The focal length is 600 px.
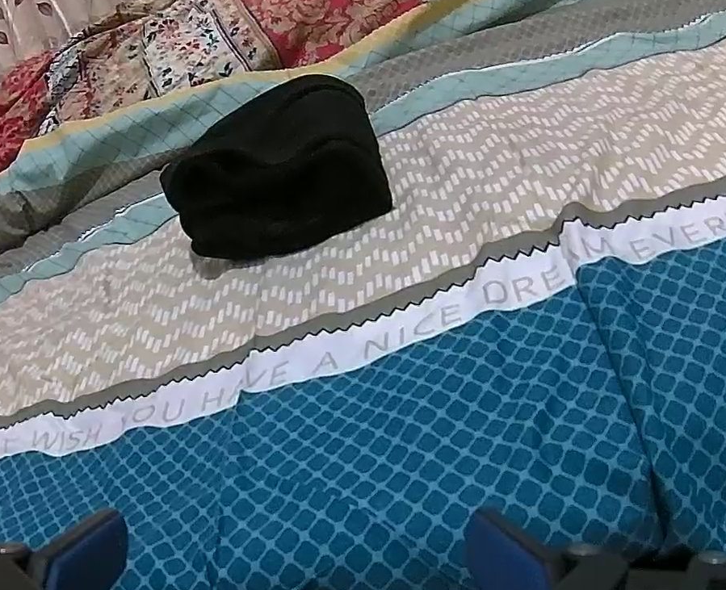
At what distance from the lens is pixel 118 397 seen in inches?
15.78

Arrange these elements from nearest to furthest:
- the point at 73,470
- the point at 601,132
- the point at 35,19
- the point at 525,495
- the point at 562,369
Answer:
the point at 525,495 → the point at 562,369 → the point at 73,470 → the point at 601,132 → the point at 35,19

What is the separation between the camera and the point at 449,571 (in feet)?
0.73

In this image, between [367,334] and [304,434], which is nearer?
[304,434]

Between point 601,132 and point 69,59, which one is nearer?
point 601,132

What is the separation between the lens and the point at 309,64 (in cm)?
78.0

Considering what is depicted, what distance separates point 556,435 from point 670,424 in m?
0.05

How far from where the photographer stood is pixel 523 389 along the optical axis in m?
0.28

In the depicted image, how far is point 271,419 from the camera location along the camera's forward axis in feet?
1.06

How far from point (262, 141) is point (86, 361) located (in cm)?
23.4

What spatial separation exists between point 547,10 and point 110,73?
71.9 cm

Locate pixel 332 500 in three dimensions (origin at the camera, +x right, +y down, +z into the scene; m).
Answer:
(-0.013, 0.090, 0.253)

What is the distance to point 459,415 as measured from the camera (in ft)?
0.92

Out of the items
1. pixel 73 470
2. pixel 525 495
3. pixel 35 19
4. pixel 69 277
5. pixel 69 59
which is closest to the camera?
pixel 525 495

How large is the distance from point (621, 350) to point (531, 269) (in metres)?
0.09

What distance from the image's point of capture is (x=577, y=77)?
0.56m

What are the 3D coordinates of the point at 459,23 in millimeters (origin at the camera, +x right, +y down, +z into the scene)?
(136, -370, 756)

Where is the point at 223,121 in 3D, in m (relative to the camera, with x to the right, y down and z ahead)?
(-0.133, -0.174, 0.570)

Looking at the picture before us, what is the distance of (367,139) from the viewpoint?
1.536 feet

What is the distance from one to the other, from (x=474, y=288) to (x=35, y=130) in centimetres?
98.3

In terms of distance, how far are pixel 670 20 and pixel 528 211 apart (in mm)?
456

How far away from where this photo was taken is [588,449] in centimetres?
23.5

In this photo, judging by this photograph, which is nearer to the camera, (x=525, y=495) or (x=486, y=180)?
(x=525, y=495)
